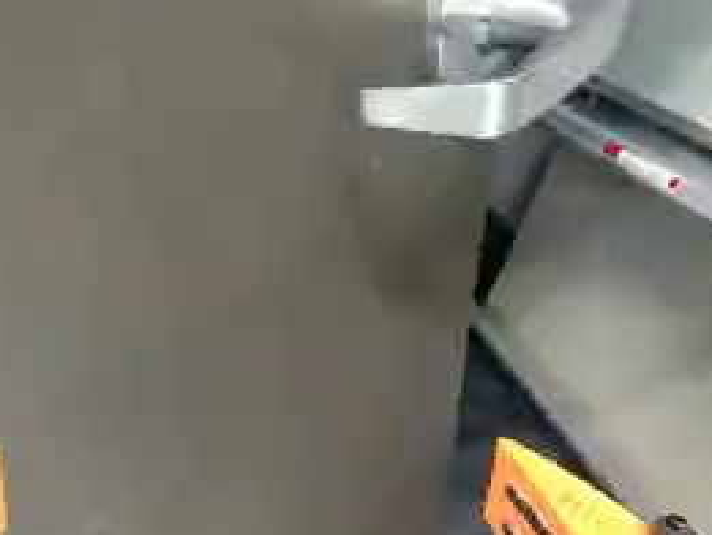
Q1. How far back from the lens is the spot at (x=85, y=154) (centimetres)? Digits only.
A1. 17.5

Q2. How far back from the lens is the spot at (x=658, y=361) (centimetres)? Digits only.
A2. 116.4

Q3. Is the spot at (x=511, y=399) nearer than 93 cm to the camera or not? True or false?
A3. false

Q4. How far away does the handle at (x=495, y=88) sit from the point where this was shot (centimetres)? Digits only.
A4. 25.6

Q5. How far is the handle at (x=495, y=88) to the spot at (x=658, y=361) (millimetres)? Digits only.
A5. 1031

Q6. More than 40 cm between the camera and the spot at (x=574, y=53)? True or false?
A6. false

